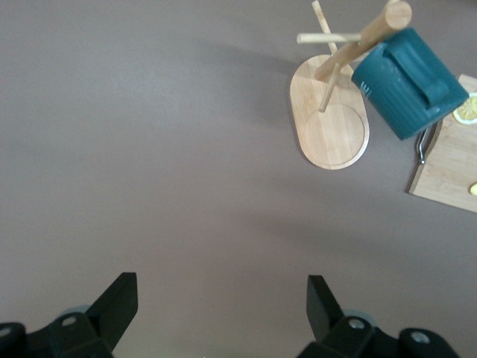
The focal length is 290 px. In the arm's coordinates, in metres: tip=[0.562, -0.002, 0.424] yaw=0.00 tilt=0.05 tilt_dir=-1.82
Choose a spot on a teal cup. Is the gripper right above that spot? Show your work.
Teal cup: at (403, 78)
Going straight down, the gripper lands at: (238, 184)
Gap right in the picture ≈ 0.177 m
Gap up in the picture ≈ 0.147 m
Picture right, in the arm's axes = (cos(yaw), sin(yaw)) = (cos(0.00), sin(0.00)) = (1.000, 0.000)
Picture up, in the arm's axes = (-sin(yaw), cos(yaw)) = (0.000, 1.000)
Move = gap right × picture right + gap up × picture up = 0.177 × (1.000, 0.000) + 0.147 × (0.000, 1.000) = (0.177, 0.147) m
Goal = tip + move = (0.562, -0.002) + (0.177, 0.147) = (0.739, 0.145) m
Distance to move = √(0.177² + 0.147²) = 0.230 m
Lined up (within 0.02 m)? 0.230 ≥ 0.02, so no
